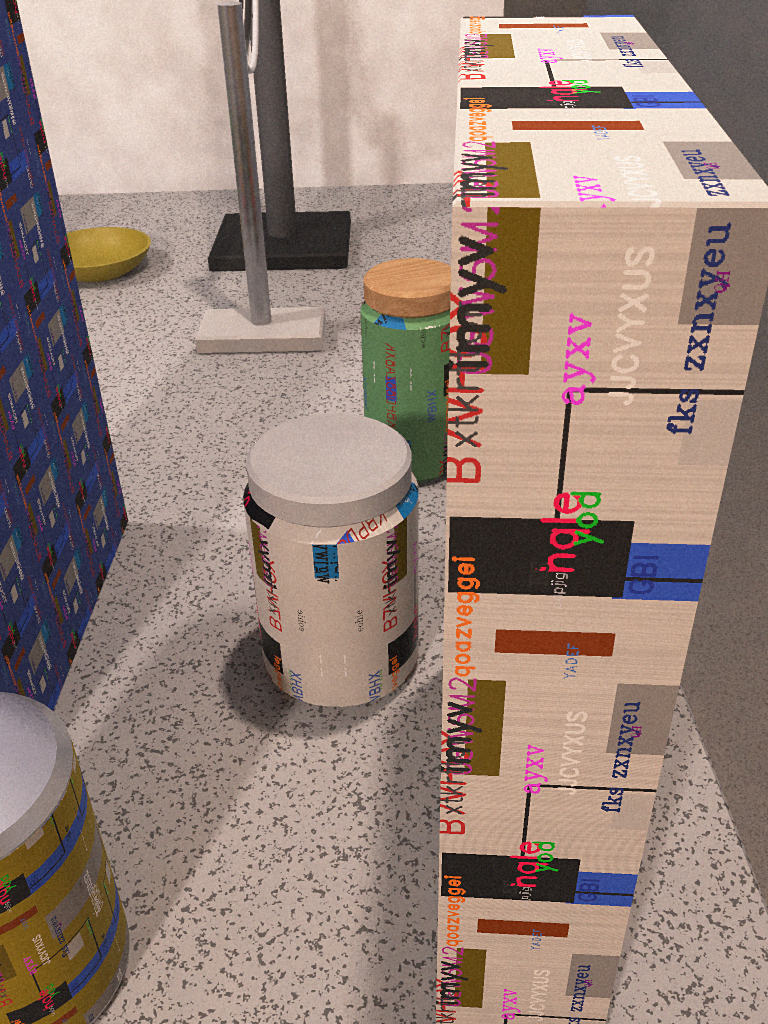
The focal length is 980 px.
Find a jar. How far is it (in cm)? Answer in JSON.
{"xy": [334, 557], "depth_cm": 40.1}
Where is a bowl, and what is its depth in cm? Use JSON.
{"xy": [106, 251], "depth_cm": 93.0}
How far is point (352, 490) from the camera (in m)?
0.393
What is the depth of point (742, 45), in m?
3.475
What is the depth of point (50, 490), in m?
0.459
